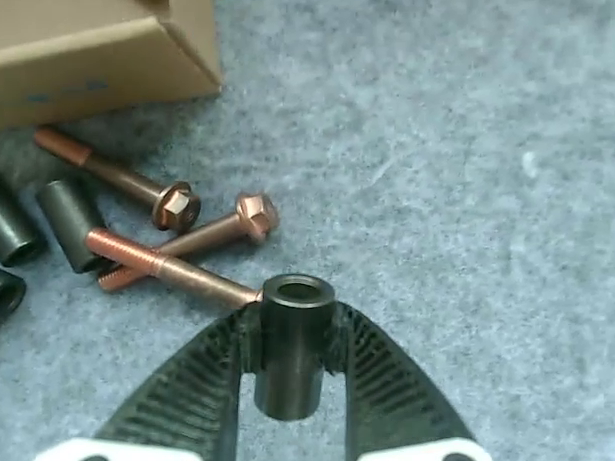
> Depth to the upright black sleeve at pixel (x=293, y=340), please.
11.1 centimeters
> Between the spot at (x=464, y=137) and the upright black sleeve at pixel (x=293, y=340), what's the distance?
10.3 centimeters
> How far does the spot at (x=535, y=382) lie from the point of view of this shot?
16.1 centimeters
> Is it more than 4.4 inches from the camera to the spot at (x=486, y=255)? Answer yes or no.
Yes
